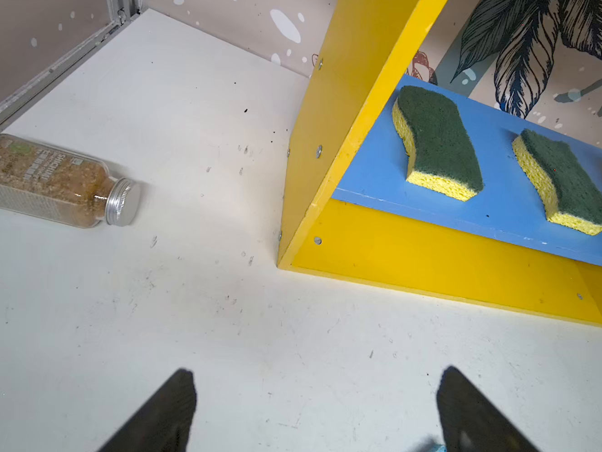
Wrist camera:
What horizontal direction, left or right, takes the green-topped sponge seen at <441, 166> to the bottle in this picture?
left

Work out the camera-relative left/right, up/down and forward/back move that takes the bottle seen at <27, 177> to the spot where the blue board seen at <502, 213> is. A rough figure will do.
right by 417 mm, then down by 29 mm, then forward by 36 mm

